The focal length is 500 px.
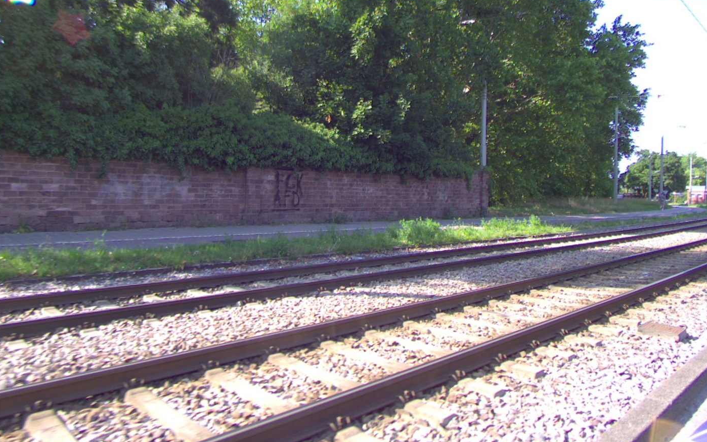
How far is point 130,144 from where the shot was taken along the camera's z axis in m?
13.2

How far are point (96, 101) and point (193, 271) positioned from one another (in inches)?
272

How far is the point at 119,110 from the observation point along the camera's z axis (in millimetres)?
13285

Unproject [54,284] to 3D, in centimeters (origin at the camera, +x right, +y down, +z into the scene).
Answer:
(-444, 93, 709)

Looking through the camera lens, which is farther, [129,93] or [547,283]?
[129,93]

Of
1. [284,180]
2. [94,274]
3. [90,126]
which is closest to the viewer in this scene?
[94,274]

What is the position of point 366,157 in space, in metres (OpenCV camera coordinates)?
(0.48, -2.42, 19.96)

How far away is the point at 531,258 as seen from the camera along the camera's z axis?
11799mm

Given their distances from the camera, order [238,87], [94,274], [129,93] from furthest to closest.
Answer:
[238,87] > [129,93] > [94,274]

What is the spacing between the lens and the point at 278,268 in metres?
8.49

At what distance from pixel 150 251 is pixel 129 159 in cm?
540

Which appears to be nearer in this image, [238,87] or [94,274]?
[94,274]

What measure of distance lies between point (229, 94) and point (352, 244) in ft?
25.1

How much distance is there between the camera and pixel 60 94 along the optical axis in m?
12.3

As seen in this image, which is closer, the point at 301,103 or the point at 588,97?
the point at 301,103

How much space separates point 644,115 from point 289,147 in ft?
163

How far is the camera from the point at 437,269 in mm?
9276

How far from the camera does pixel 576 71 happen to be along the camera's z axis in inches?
1124

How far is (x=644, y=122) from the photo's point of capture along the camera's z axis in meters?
54.3

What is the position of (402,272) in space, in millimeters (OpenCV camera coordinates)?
(794, 819, 8588)

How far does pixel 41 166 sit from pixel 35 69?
2.37 meters

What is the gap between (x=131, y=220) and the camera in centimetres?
1382

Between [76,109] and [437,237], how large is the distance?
35.4 feet
